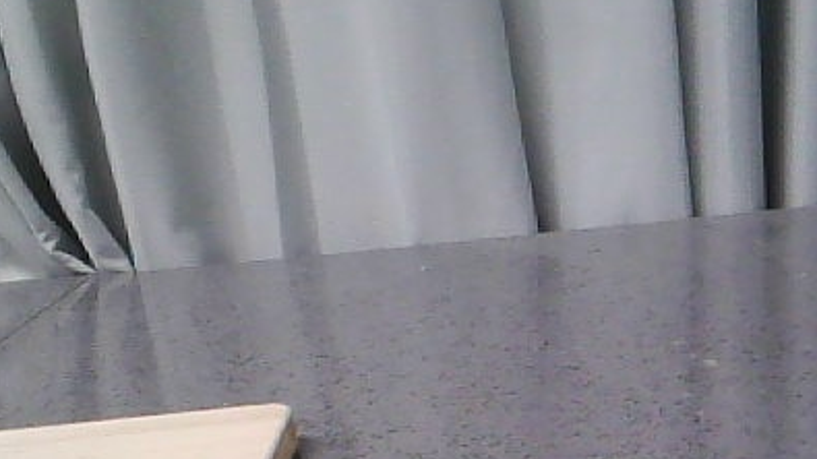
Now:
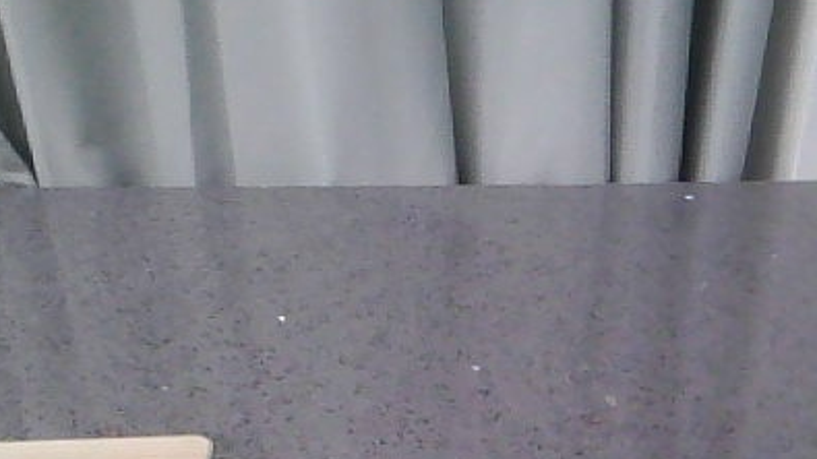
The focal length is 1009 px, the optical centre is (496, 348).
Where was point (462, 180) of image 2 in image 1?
[542, 230]
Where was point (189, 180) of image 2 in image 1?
[277, 253]
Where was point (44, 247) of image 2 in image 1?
[137, 308]
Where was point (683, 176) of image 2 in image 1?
[769, 206]
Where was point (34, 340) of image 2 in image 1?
[122, 368]
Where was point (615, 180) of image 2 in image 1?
[698, 215]
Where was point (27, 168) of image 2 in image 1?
[125, 254]
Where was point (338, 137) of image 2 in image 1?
[417, 196]
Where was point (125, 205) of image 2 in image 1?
[215, 276]
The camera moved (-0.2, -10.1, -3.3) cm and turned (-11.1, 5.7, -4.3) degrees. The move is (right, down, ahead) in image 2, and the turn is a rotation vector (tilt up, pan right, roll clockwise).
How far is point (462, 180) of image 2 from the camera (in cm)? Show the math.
Same point in image 1: (542, 230)
Lens distortion: small
Without the rotation = (542, 230) rotated by (11.1, -5.7, 4.3) degrees = (458, 25)
Disparity in y = 25 - 180 = -155 px
Pixels from centre = 25 - 348 = -323 px
Depth = (focal length * move down - pixels from centre * move ahead) / disparity = (1009 * (-10.1) - (-323) * (-3.3)) / (-155) = (-10190.9 - 1065.9) / (-155) = -11256.8 / (-155) = 72.6 cm
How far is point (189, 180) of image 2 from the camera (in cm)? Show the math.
Same point in image 1: (277, 253)
Lens distortion: small
Without the rotation = (277, 253) rotated by (11.1, -5.7, 4.3) degrees = (174, 22)
Disparity in y = 22 - 180 = -158 px
Pixels from centre = 22 - 348 = -326 px
Depth = (focal length * move down - pixels from centre * move ahead) / disparity = (1009 * (-10.1) - (-326) * (-3.3)) / (-158) = (-10190.9 - 1075.8) / (-158) = -11266.7 / (-158) = 71.3 cm
